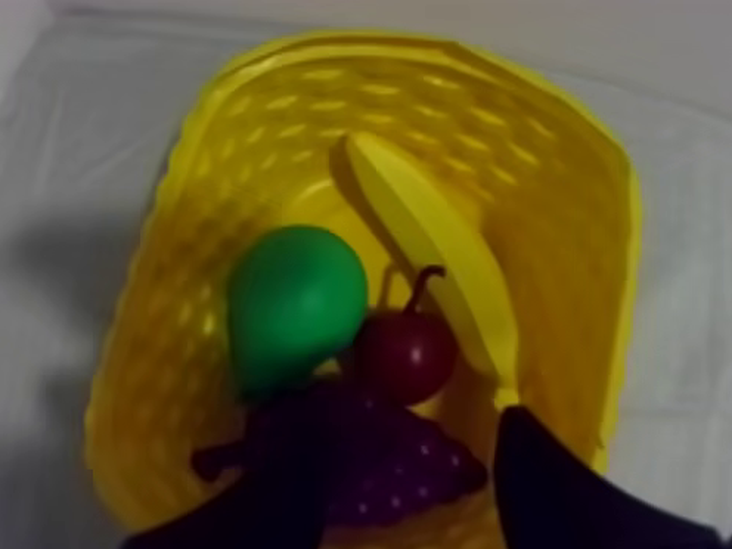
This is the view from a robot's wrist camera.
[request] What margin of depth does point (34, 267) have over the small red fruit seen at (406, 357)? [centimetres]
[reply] 6.7 centimetres.
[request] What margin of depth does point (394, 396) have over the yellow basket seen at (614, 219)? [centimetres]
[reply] 3.6 centimetres.
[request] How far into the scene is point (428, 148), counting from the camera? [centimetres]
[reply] 30.4 centimetres.
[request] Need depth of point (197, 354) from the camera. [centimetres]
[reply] 26.0 centimetres.
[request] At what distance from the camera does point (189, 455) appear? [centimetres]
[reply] 23.8 centimetres.
